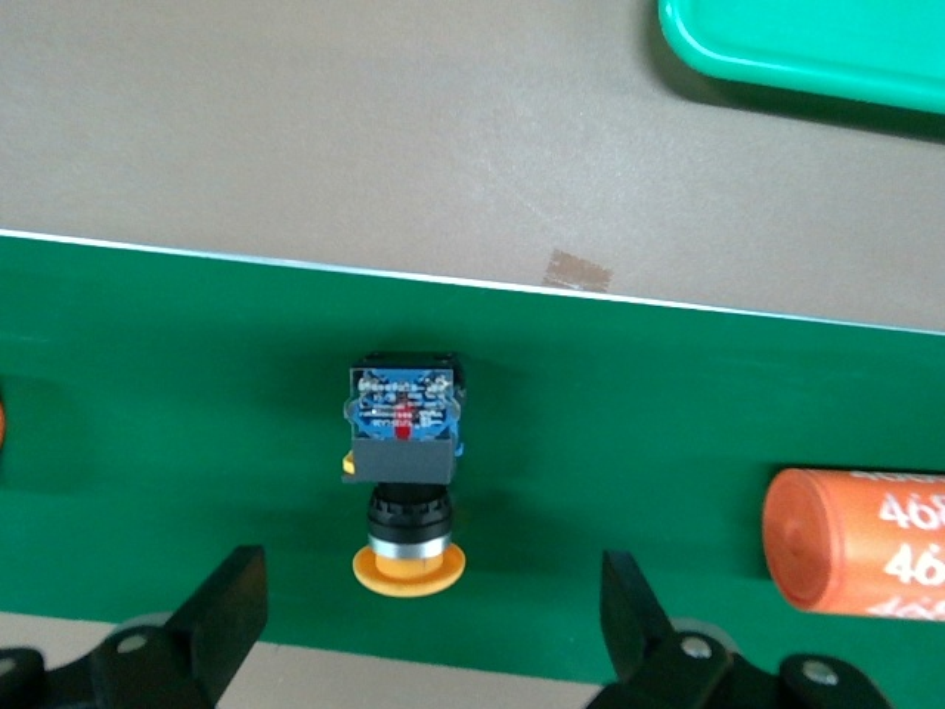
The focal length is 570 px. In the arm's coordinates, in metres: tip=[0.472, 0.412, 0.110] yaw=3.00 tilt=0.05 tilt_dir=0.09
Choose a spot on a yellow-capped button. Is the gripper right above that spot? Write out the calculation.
Yellow-capped button: at (403, 480)
Where the gripper would land: (443, 541)
Offset right in the picture: about -0.012 m
Offset up in the picture: about 0.021 m
Picture right, in the arm's axes = (cos(yaw), sin(yaw)) = (cos(3.00), sin(3.00)) = (-0.990, 0.141)
Picture up, in the arm's axes = (-sin(yaw), cos(yaw)) = (-0.141, -0.990)
Move = offset right * picture right + offset up * picture up = -0.012 * (-0.990, 0.141) + 0.021 * (-0.141, -0.990) = (0.009, -0.022) m
New position = tip + move = (0.472, 0.412) + (0.009, -0.022) = (0.481, 0.390) m
Distance to move = sqrt(0.009^2 + (-0.022)^2) = 0.024 m
Lined up (within 0.02 m)? 0.024 >= 0.02, so no
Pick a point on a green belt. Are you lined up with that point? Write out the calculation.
Green belt: at (665, 430)
Where the gripper would land: (443, 541)
Offset right in the picture: about 0.077 m
Offset up in the picture: about 0.028 m
Picture right, in the arm's axes = (cos(yaw), sin(yaw)) = (cos(3.00), sin(3.00)) = (-0.990, 0.141)
Picture up, in the arm's axes = (-sin(yaw), cos(yaw)) = (-0.141, -0.990)
Move = offset right * picture right + offset up * picture up = 0.077 * (-0.990, 0.141) + 0.028 * (-0.141, -0.990) = (-0.080, -0.017) m
New position = tip + move = (0.472, 0.412) + (-0.080, -0.017) = (0.392, 0.395) m
Distance to move = sqrt((-0.080)^2 + (-0.017)^2) = 0.082 m
Lined up (within 0.02 m)? 0.082 >= 0.02, so no
